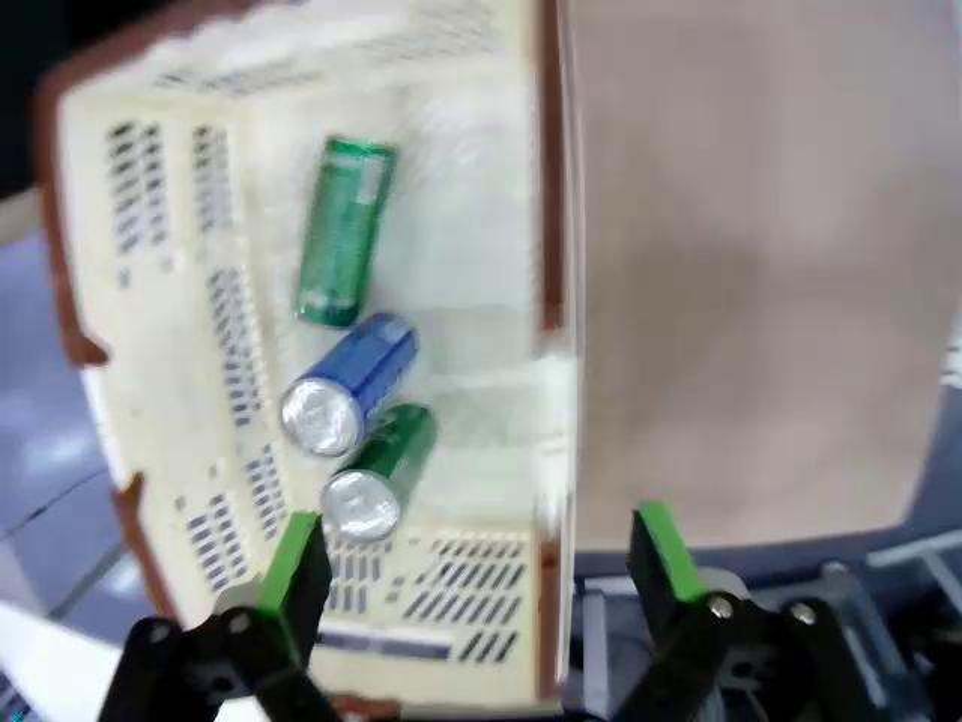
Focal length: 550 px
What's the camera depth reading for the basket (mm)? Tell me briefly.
I'd say 301 millimeters.
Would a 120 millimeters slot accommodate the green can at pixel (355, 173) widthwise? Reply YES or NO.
YES
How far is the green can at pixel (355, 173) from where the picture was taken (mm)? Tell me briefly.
The green can at pixel (355, 173) sits about 329 millimeters away.
